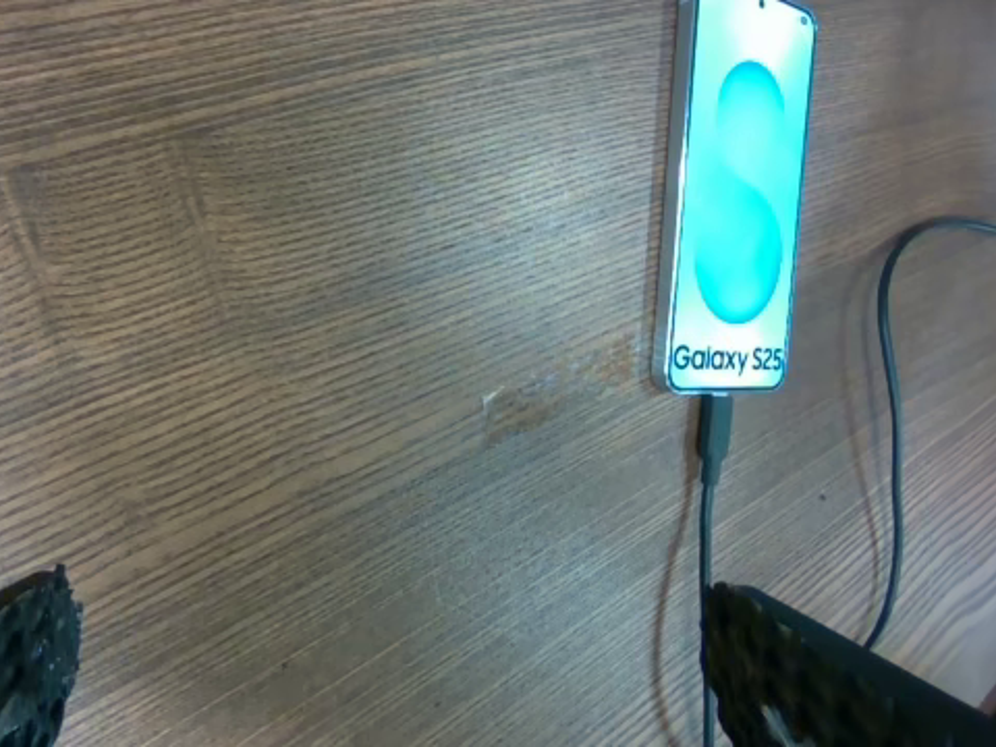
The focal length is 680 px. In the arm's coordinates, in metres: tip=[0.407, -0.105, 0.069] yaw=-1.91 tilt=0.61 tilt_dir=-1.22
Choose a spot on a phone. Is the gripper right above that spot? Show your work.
Phone: at (745, 42)
Where the gripper would land: (242, 488)
Offset right in the picture ≈ 0.175 m
Offset up in the picture ≈ 0.140 m
Picture right, in the arm's axes = (cos(yaw), sin(yaw)) = (cos(-1.91), sin(-1.91)) = (-0.333, -0.943)
Picture up, in the arm's axes = (-sin(yaw), cos(yaw)) = (0.943, -0.333)
Move = offset right × picture right + offset up × picture up = 0.175 × (-0.333, -0.943) + 0.140 × (0.943, -0.333) = (0.074, -0.212) m
Goal = tip + move = (0.407, -0.105) + (0.074, -0.212) = (0.481, -0.317) m
Length of the move = √(0.074² + (-0.212)²) = 0.225 m
Lined up (within 0.02 m)? 0.225 ≥ 0.02, so no
